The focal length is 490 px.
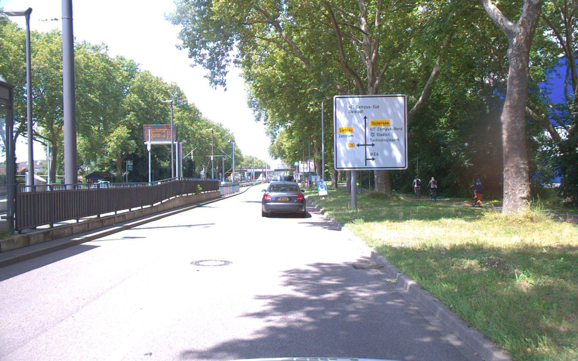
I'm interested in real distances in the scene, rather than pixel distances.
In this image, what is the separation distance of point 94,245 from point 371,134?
13.8 metres

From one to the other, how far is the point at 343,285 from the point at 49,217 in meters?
7.37

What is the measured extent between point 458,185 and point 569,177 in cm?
1887

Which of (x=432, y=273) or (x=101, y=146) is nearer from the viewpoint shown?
(x=432, y=273)

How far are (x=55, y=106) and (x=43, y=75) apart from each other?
318 centimetres

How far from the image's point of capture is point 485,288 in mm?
5951

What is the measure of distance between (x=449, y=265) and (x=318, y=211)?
56.3 ft

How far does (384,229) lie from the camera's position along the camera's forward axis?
12863 millimetres

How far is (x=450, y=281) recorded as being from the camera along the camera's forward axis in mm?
6614

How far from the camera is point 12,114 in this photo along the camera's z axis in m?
9.65

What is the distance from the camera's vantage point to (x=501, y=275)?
650 centimetres

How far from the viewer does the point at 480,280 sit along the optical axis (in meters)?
6.34

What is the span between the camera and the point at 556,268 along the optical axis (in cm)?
660

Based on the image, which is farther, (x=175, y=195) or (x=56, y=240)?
(x=175, y=195)

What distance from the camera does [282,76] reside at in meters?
35.2

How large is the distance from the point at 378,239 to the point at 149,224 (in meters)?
8.82

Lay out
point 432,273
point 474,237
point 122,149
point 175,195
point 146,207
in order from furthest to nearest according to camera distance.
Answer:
point 122,149
point 175,195
point 146,207
point 474,237
point 432,273

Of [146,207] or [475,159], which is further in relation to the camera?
[475,159]

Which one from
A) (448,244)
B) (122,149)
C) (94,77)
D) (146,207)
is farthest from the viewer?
(122,149)

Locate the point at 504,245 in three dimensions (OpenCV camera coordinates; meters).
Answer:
(4.01, 1.23, 9.24)

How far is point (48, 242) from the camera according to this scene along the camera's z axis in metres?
10.6

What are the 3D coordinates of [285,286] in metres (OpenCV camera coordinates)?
(-0.13, 1.56, 7.31)

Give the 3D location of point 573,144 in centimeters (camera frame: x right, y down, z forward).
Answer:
(1541, -175, 2673)
